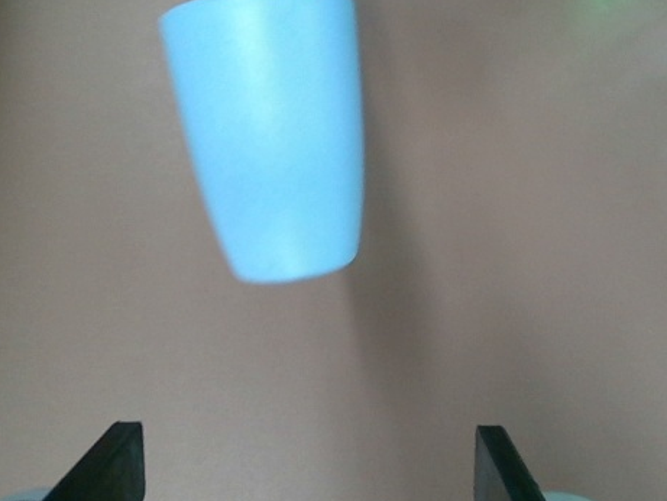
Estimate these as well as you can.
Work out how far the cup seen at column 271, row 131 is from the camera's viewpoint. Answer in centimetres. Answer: 27.8 centimetres
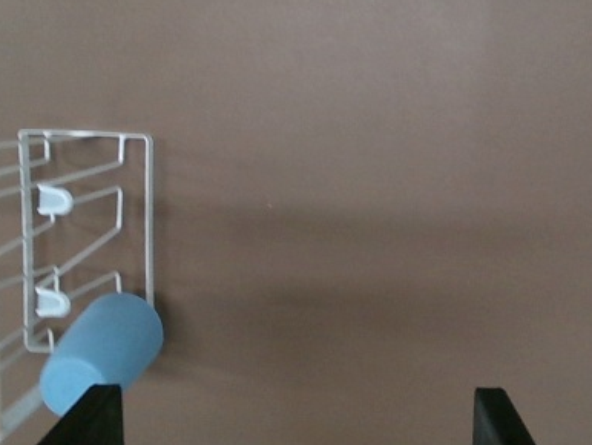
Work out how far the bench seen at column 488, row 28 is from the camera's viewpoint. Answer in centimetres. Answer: 52.6 centimetres
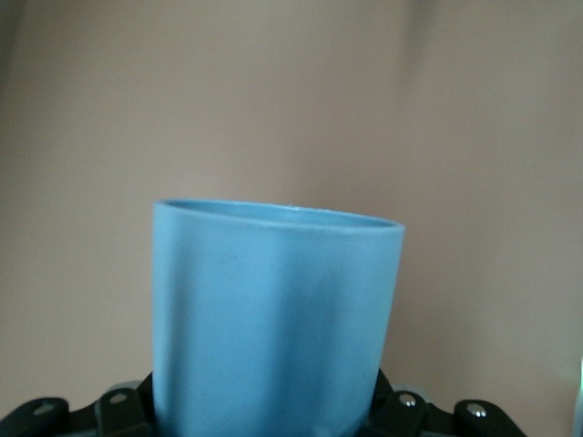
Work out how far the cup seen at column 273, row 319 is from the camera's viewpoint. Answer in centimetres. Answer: 12.4 centimetres
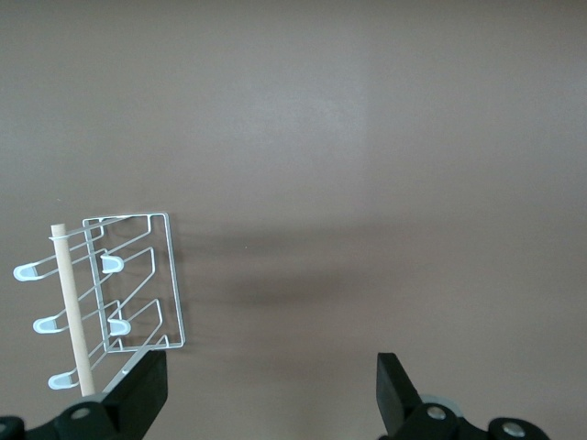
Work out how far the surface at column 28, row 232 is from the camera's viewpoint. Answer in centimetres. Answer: 56.3 centimetres
